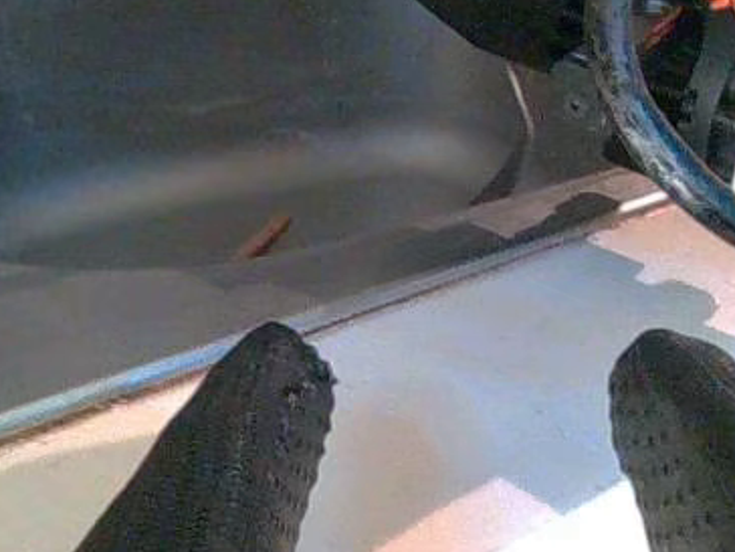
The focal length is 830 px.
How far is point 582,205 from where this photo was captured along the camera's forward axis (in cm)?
22.9

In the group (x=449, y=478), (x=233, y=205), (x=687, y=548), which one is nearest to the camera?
(x=687, y=548)

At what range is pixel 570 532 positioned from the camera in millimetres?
153

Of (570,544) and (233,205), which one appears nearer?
(570,544)

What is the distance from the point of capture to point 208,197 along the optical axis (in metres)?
0.550

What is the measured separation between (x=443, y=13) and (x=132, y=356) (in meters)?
0.125

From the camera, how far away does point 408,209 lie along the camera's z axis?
58.4cm

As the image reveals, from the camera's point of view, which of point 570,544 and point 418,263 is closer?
point 570,544

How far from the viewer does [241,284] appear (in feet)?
0.633

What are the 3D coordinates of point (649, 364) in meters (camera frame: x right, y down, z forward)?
(0.032, 0.010, 0.090)

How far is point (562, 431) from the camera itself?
162 millimetres

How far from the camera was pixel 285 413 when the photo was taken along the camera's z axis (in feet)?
0.280

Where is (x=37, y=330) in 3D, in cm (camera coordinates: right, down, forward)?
(-7.1, 1.2, 17.7)

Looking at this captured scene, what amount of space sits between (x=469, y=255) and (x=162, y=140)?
0.378 meters

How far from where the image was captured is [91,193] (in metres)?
0.513

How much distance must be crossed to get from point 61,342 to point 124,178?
1.222ft

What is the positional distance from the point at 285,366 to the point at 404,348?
9.2 centimetres

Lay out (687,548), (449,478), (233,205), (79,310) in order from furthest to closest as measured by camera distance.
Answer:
(233,205)
(79,310)
(449,478)
(687,548)

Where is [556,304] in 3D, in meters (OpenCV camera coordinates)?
(0.046, 0.007, 0.195)

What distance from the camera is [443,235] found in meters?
0.214

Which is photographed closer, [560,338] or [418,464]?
[418,464]

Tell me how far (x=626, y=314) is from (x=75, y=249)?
373mm

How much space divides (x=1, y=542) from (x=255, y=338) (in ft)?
0.233
